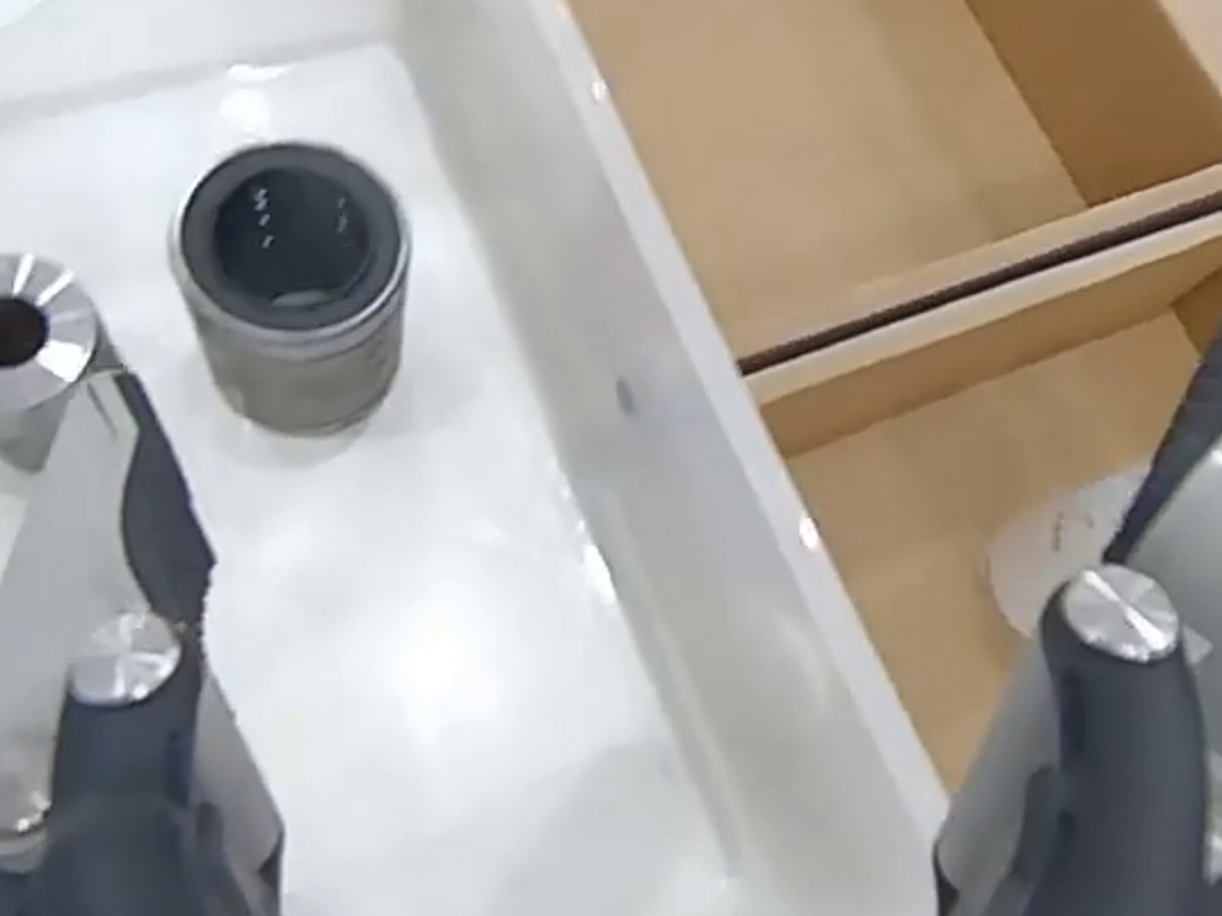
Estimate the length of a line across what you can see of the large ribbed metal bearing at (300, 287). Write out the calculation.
Actual size ≈ 4.7 cm
Edges: (195, 323), (409, 251)
Size in pixels = √((409 − 195)² + (323 − 251)²) = 226 px
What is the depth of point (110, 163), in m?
0.311
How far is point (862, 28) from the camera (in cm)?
39.5
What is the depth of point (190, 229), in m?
0.241
